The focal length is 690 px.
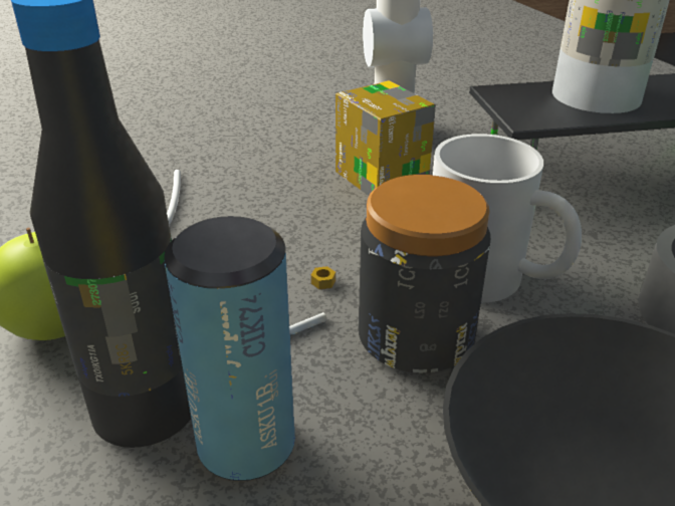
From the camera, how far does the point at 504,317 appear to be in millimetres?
467

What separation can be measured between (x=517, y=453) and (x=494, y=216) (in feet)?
0.493

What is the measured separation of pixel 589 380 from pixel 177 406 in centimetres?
23.7

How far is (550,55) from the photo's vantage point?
915mm

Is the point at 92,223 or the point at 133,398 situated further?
the point at 133,398

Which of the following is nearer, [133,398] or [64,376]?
[133,398]

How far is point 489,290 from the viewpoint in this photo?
1.558 ft

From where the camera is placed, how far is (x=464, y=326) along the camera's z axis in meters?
0.405

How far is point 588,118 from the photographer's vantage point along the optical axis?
562 mm

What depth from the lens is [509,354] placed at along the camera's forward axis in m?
0.397

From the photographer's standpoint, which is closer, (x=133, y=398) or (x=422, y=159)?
(x=133, y=398)

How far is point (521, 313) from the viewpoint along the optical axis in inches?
18.54

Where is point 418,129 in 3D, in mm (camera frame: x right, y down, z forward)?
(69, -105, 578)

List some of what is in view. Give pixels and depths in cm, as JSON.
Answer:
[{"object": "can", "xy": [234, 342], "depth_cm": 30.0}, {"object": "jar", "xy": [422, 271], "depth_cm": 37.3}, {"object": "nut", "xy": [322, 277], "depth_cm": 49.0}, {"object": "bottle", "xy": [101, 232], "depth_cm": 29.9}]

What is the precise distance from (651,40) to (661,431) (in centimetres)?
32.4

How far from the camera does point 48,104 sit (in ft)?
0.921

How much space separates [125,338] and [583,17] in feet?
1.422

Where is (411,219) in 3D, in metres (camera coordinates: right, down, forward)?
(0.041, -0.018, 0.375)
